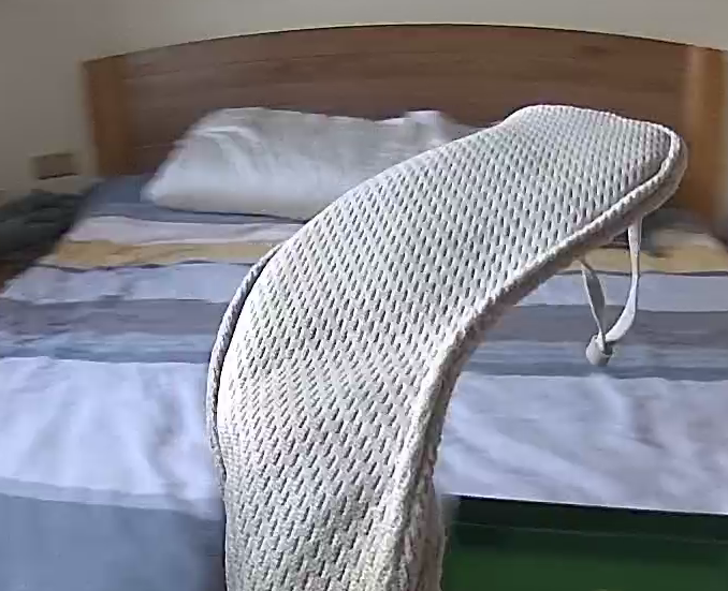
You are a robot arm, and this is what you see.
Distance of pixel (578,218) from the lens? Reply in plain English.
Somewhere near 8.9 cm.
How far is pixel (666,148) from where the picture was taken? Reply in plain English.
Roughly 9.4 cm from the viewpoint.
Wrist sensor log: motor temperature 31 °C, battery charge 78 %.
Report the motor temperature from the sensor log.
31 °C
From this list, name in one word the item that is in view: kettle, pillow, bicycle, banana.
Pillow
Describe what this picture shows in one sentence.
A curved, pale object covered in textured woven fabric with piped edges is in front of a bed with striped bedding, a white pillow and a wooden headboard.
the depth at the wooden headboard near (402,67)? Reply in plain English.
Its depth is about 172.7 cm.
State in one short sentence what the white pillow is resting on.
The white pillow is on the bed.
